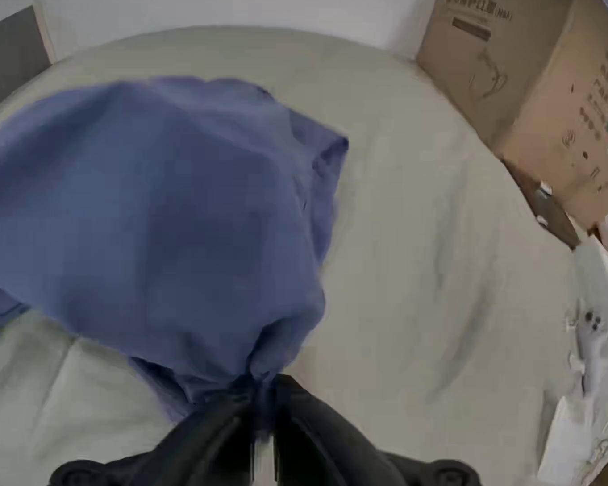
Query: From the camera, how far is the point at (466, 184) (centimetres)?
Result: 27.5 cm
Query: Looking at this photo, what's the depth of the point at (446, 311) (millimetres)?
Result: 166 mm
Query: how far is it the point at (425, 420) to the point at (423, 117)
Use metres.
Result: 0.408 m
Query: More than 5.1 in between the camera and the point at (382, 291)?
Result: yes
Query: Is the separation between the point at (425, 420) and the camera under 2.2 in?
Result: no
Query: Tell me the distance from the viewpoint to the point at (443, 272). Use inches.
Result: 7.3 in
